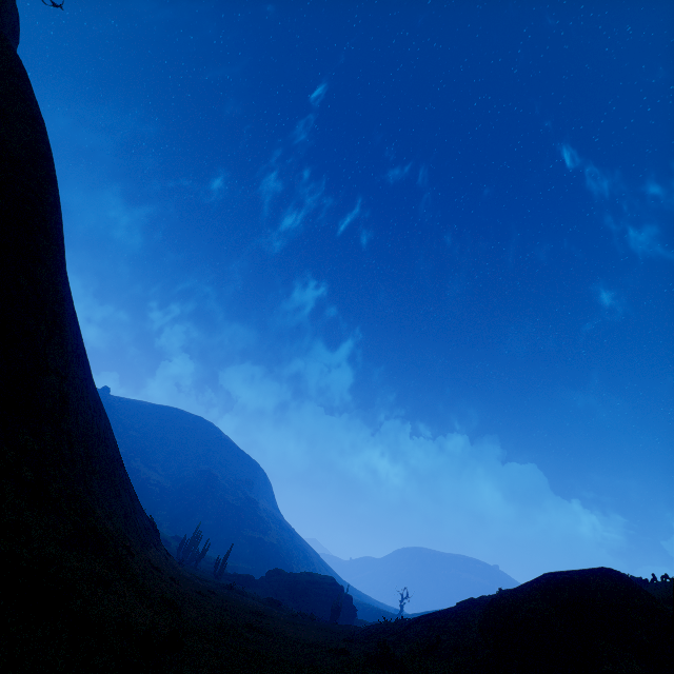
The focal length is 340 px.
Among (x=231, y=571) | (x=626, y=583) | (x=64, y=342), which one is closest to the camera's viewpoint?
(x=626, y=583)

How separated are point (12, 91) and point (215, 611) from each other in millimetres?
17247

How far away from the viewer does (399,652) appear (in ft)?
33.2

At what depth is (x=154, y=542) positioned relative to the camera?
21.3m

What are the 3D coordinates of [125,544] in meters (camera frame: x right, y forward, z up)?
(-6.51, 10.39, -6.41)

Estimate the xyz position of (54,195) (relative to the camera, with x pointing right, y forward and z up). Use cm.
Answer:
(-848, 1010, 425)

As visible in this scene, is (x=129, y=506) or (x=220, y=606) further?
(x=129, y=506)

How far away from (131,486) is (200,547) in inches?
2524

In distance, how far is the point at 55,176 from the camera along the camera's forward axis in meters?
10.7

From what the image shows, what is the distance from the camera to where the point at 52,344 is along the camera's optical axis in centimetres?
832

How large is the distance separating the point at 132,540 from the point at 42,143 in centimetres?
1451

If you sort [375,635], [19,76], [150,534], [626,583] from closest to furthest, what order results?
[626,583] → [19,76] → [375,635] → [150,534]

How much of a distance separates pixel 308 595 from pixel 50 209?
53.7 m

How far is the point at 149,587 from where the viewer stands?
24.7 feet

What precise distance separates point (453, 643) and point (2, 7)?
33405mm

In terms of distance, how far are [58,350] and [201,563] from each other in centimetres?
6783

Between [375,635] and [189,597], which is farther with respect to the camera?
[375,635]

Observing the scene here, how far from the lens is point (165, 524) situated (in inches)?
2980

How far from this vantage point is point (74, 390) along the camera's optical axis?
44.2ft

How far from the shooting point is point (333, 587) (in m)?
48.9

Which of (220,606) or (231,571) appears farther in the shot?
(231,571)

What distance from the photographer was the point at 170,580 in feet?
40.6

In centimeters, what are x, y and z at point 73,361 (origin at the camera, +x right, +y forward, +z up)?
(-1096, 1400, -103)
